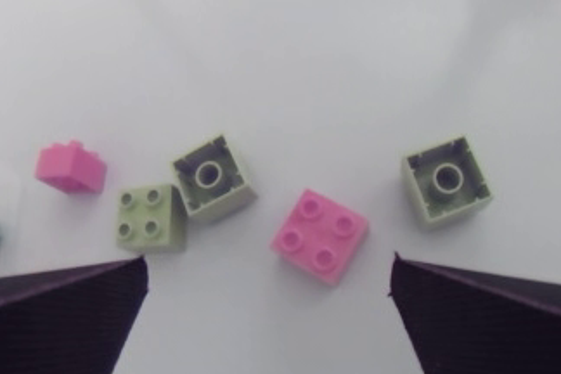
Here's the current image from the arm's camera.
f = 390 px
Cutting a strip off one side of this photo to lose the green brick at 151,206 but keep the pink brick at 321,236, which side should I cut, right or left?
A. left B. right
A. left

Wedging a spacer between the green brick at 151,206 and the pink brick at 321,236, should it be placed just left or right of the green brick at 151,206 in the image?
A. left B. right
B. right

